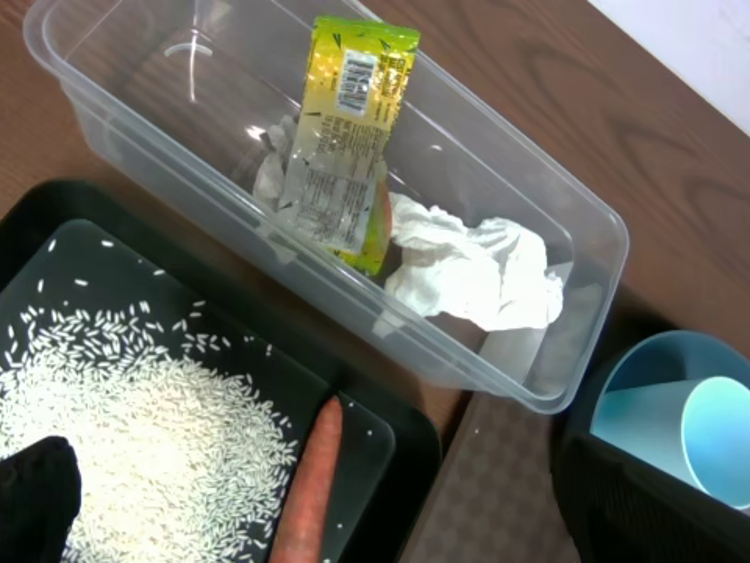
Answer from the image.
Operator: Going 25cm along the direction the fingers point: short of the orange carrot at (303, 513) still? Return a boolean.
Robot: false
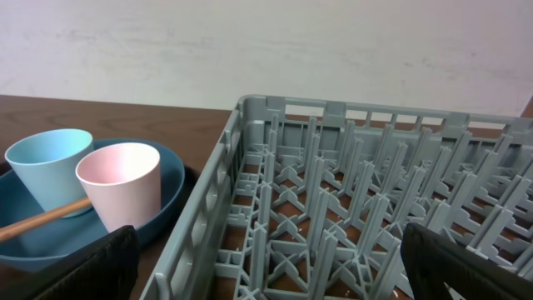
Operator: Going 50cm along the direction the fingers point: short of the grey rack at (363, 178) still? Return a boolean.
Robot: false
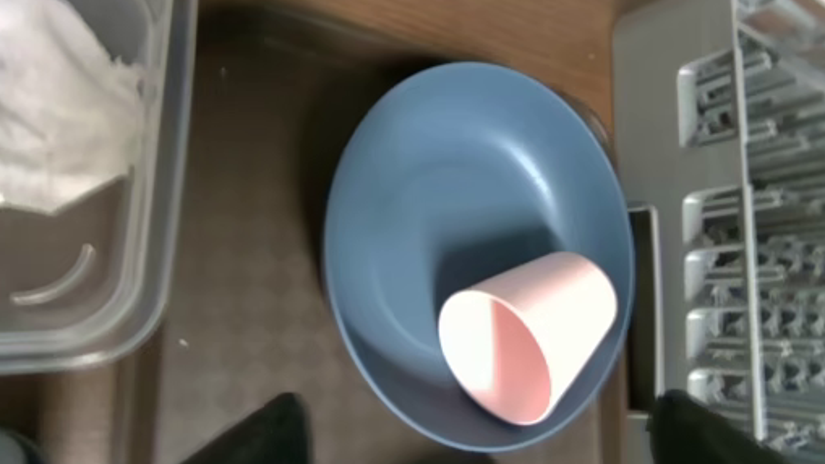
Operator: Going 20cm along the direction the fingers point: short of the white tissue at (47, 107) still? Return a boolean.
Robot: false
